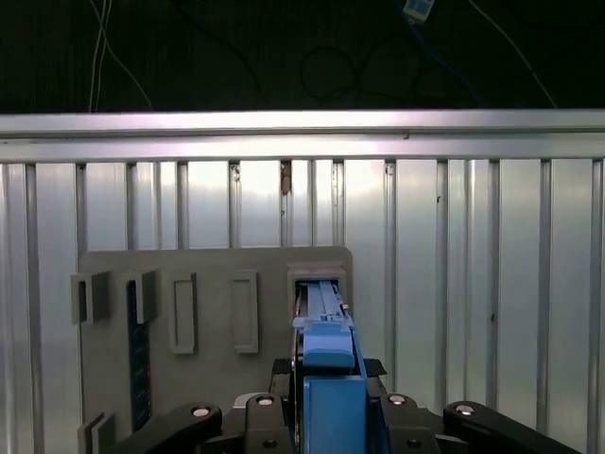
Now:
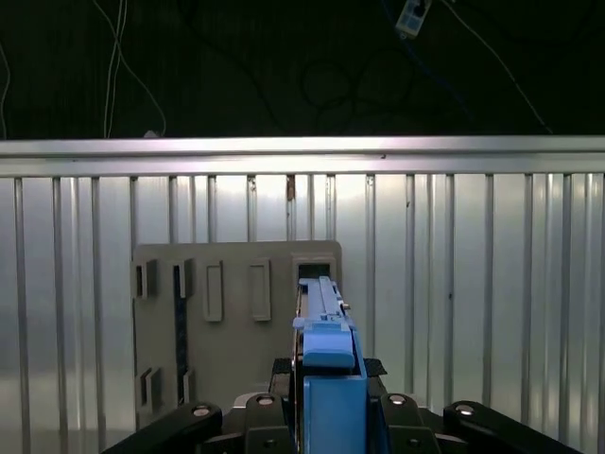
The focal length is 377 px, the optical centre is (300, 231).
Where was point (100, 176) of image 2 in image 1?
[37, 162]
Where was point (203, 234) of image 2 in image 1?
[172, 239]
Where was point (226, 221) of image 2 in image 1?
[201, 223]
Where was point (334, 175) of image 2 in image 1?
[342, 161]
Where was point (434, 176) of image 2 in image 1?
[473, 162]
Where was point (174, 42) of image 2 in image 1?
[163, 28]
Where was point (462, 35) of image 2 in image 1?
[475, 20]
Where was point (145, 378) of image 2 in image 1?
[90, 431]
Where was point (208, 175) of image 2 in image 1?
[177, 161]
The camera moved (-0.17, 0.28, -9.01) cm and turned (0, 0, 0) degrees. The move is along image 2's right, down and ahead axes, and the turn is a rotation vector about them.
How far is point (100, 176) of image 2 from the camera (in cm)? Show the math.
In image 1: (37, 162)
Lens distortion: small
With the camera's turn undone = (37, 162) rotated by (0, 0, 0) degrees = (37, 162)
Disparity in x = 37 - 100 = -63 px
Pixels from centre = 37 - 300 = -263 px
Depth = (focal length · move right - pixels from centre · move ahead) / disparity = (377 · (-0.17) - (-263) · (-9.01)) / (-63) = (-64.09 - 2369.63) / (-63) = -2433.72 / (-63) = 38.6 cm
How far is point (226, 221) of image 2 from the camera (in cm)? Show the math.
In image 1: (201, 223)
Lens distortion: small
With the camera's turn undone = (201, 223) rotated by (0, 0, 0) degrees = (201, 223)
Disparity in x = 201 - 226 = -25 px
Pixels from centre = 201 - 300 = -99 px
Depth = (focal length · move right - pixels from centre · move ahead) / disparity = (377 · (-0.17) - (-99) · (-9.01)) / (-25) = (-64.09 - 891.99) / (-25) = -956.08 / (-25) = 38.2 cm
